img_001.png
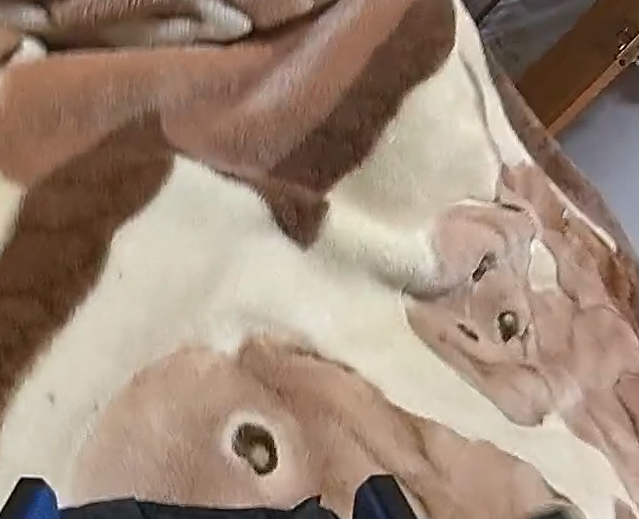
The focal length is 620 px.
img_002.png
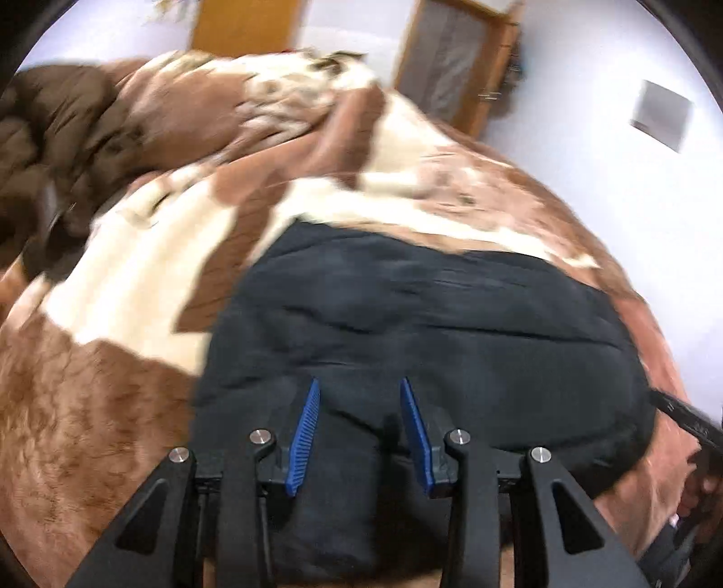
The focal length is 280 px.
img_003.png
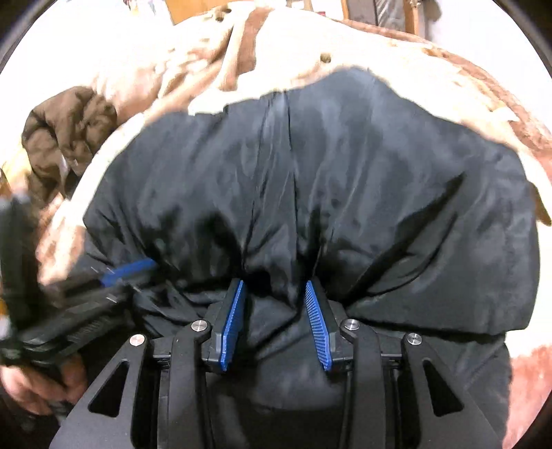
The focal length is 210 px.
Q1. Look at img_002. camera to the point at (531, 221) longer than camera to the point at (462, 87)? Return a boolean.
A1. False

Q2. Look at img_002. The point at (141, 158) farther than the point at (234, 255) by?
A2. 0.057 m

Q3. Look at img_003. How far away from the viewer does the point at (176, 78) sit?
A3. 0.422 m

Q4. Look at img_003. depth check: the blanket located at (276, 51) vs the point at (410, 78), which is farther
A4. The blanket located at (276, 51)

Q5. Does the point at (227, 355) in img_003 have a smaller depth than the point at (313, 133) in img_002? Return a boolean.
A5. True

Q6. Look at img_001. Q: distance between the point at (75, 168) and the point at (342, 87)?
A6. 0.258 m

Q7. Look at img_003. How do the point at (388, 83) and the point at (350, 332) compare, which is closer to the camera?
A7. The point at (350, 332)

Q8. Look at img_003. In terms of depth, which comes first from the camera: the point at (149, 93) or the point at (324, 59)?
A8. The point at (324, 59)

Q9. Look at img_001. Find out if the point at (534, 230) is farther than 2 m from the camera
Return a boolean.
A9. False

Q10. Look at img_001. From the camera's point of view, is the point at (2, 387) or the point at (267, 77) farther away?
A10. The point at (267, 77)

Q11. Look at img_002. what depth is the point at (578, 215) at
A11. 1.269 m

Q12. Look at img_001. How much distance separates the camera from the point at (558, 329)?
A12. 0.715 m

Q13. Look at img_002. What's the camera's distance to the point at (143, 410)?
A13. 0.160 m

